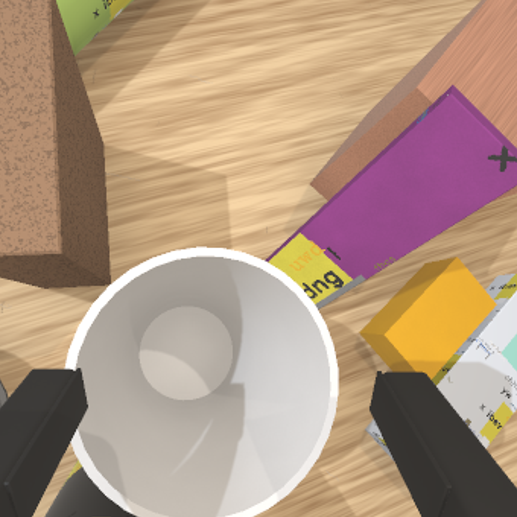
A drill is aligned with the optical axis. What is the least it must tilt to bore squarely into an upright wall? approximately 72 deg
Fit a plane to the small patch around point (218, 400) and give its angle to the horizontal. approximately 83 deg
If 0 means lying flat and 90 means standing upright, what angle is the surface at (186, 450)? approximately 83 deg
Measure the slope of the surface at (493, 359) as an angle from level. approximately 0 deg
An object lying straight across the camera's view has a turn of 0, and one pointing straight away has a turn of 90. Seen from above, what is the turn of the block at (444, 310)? approximately 43 deg
